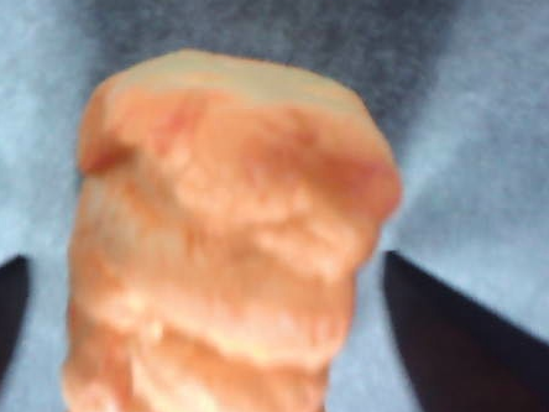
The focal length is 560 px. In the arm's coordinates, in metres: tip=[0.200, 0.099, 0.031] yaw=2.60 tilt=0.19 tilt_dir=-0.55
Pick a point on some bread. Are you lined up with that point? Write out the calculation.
Bread: pixel (231, 251)
Going straight down, the gripper lands at: (208, 270)
Offset right in the image ≈ 0.008 m
Offset up in the image ≈ 0.025 m
Image right, in the arm's axes = (cos(yaw), sin(yaw)) = (cos(2.60), sin(2.60)) = (-0.857, 0.516)
Image up, in the arm's axes = (-sin(yaw), cos(yaw)) = (-0.516, -0.857)
Move = offset right * image right + offset up * image up = 0.008 * (-0.857, 0.516) + 0.025 * (-0.516, -0.857) = (-0.020, -0.017) m
Target = tip + move = (0.200, 0.099) + (-0.020, -0.017) = (0.180, 0.082) m
Distance to move = sqrt((-0.020)^2 + (-0.017)^2) = 0.026 m
Lined up (within 0.02 m)? 0.026 >= 0.02, so no
